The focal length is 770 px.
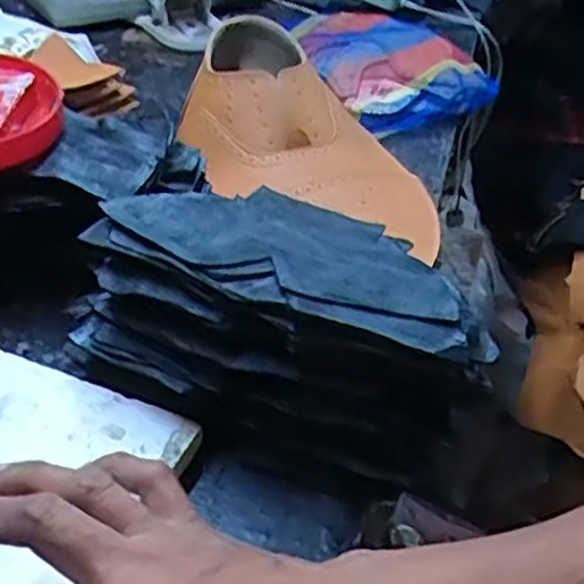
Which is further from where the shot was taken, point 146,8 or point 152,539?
point 146,8

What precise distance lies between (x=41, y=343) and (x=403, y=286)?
0.800 feet

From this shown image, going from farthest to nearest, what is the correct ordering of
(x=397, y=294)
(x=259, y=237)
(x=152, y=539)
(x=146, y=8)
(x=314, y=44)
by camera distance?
1. (x=146, y=8)
2. (x=314, y=44)
3. (x=259, y=237)
4. (x=397, y=294)
5. (x=152, y=539)

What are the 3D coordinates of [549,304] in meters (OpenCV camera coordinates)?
(0.369, 0.018, 1.103)

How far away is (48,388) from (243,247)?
137mm

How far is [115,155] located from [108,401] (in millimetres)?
152

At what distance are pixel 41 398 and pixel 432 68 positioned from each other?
0.508m

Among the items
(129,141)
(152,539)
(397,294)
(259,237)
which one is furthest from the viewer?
(129,141)

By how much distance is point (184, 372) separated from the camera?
0.405 metres

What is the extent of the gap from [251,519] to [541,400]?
2.366 ft

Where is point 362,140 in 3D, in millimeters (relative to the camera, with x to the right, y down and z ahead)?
(63, -135, 683)

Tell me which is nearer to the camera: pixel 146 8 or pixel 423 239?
pixel 423 239

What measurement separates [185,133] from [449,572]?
45.6 centimetres

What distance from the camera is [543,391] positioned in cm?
102.3

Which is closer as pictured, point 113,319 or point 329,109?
point 113,319

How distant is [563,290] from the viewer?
1.046 metres

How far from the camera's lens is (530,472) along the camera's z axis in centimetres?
128.4

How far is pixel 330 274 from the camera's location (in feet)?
1.264

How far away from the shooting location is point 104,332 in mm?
430

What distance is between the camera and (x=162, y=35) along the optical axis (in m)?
0.871

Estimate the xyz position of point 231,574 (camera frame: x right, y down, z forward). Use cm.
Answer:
(-2.2, 10.1, 28.1)

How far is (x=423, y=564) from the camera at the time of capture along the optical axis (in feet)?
0.988

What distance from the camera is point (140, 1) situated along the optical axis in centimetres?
87.3
